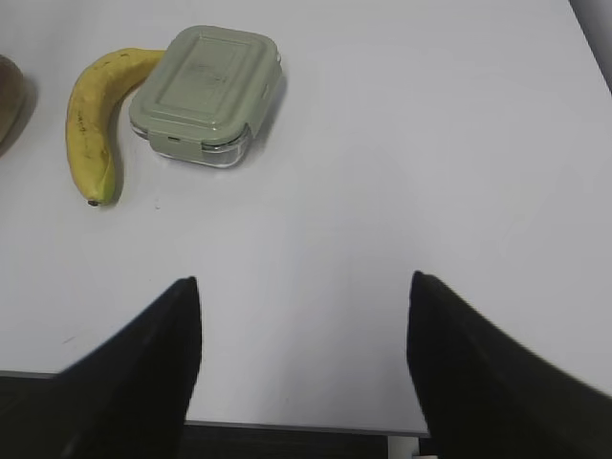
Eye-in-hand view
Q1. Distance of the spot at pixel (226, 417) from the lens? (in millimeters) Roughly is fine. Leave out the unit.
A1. 316

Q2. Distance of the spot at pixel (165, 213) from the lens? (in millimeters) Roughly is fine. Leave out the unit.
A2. 406

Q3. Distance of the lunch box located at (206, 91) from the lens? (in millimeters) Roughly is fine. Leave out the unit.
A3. 405

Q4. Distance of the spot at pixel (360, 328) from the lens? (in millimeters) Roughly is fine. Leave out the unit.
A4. 349

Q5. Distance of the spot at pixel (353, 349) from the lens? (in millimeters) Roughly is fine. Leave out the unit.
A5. 340

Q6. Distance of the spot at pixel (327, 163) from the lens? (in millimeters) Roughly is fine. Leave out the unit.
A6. 435

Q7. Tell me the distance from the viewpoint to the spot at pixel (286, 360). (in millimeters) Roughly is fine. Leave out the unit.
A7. 336

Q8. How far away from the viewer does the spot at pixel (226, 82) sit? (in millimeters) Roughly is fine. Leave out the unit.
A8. 411

